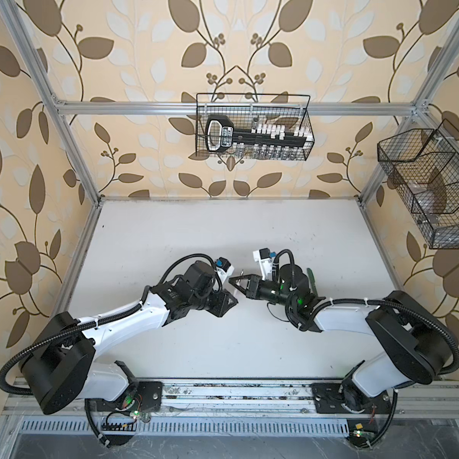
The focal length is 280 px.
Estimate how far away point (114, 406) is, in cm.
63.7
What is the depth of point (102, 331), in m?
0.466
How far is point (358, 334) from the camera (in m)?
0.557
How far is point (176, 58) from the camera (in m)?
0.834
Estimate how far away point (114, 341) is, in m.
0.486
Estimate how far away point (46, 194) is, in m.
0.915
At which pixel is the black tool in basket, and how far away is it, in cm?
(221, 136), 85.4 cm
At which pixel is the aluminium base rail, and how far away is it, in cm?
(191, 408), 73.8 cm
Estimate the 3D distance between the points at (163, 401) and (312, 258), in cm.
67.3
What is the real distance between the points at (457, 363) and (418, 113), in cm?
79.8
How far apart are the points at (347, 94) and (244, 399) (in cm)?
97.0
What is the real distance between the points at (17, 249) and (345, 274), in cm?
103.8
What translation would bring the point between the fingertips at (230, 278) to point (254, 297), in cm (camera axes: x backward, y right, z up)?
8.5, 6.0, -3.6
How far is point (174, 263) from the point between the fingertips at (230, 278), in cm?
17.6
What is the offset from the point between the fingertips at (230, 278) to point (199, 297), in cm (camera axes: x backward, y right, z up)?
16.6, -8.4, -1.5
